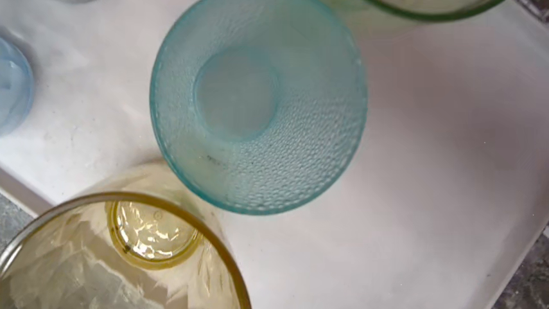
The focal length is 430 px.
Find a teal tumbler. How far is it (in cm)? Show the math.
Location: (258, 96)
Opposite edges: (150, 98), (366, 98)
Span in the image = 366 - 150 = 216 px
Real span ≈ 7.8 cm
Depth = focal length × real span / span in the image = 430 × 7.8 / 216 = 15.5 cm
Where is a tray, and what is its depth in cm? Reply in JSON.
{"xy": [444, 164], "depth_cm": 27.7}
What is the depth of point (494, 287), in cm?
27.3
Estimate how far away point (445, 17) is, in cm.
13.4
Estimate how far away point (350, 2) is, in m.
0.14
